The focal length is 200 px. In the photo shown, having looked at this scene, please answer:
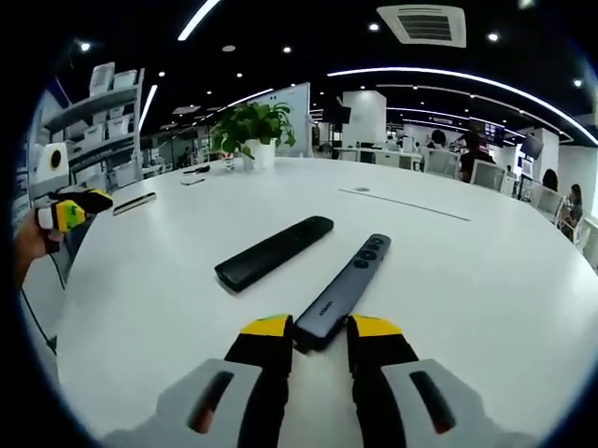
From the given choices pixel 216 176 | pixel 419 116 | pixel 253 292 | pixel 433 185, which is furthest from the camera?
pixel 419 116

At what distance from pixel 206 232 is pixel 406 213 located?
318mm

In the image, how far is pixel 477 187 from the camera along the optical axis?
64.6 centimetres

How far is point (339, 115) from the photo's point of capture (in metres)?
3.50

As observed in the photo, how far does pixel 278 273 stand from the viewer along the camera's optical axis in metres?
0.17

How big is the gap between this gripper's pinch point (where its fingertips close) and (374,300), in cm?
3.6

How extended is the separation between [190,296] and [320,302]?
111mm

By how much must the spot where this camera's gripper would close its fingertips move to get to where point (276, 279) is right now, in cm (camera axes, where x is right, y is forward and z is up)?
(-4.6, 3.7, 1.1)

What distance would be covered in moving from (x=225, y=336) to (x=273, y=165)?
826mm

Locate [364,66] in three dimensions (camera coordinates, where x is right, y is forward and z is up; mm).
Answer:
(1092, 3200, 3640)

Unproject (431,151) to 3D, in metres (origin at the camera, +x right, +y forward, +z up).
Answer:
(1.413, 1.990, 0.949)

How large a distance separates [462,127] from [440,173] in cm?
476.4

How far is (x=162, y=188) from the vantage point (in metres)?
0.59

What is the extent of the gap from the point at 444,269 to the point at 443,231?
0.10 m

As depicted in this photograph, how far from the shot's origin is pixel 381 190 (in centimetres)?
44.3

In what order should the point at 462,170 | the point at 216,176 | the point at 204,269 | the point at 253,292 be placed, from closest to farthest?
the point at 253,292
the point at 204,269
the point at 216,176
the point at 462,170

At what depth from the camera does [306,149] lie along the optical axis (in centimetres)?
147.7

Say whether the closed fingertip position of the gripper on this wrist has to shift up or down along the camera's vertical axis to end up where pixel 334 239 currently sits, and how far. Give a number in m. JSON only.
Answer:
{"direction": "up", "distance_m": 0.043}

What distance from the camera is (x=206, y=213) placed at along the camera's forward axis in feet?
1.02

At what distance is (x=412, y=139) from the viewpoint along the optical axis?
473.2 cm

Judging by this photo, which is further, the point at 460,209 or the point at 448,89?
the point at 448,89

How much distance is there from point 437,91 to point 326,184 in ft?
19.79

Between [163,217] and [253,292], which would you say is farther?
[163,217]

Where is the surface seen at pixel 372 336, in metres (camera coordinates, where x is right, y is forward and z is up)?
(0.027, 0.083, -0.053)

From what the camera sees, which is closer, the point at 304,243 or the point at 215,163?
the point at 304,243

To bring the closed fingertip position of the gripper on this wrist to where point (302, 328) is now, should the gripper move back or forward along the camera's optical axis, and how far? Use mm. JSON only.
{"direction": "back", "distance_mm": 21}

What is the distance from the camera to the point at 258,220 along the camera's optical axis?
0.28m
